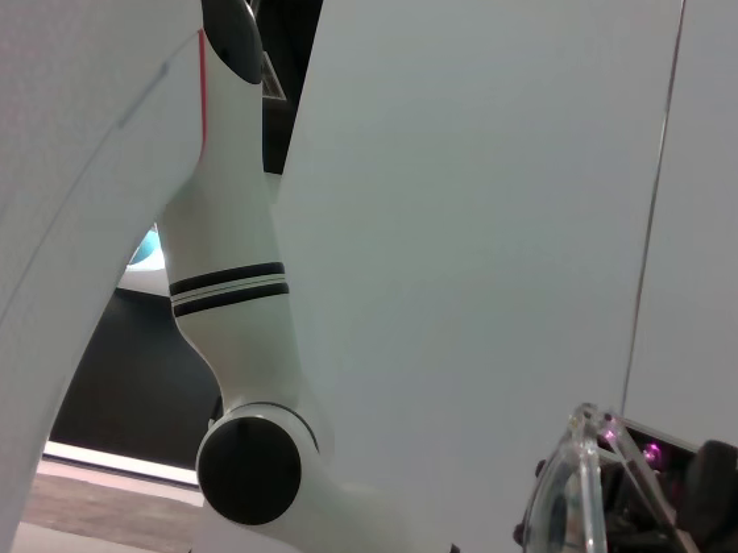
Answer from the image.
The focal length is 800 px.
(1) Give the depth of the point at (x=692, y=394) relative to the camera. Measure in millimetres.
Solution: Around 629 mm.
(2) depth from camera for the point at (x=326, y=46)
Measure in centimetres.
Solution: I'd estimate 72.3 cm.
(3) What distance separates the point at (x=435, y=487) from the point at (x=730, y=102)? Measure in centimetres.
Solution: Roughly 40.8 cm in a straight line.
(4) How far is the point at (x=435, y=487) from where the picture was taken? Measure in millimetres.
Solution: It's 631 mm away.
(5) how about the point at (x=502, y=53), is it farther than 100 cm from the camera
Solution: no
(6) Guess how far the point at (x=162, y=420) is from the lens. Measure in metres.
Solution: 2.912 m or so.
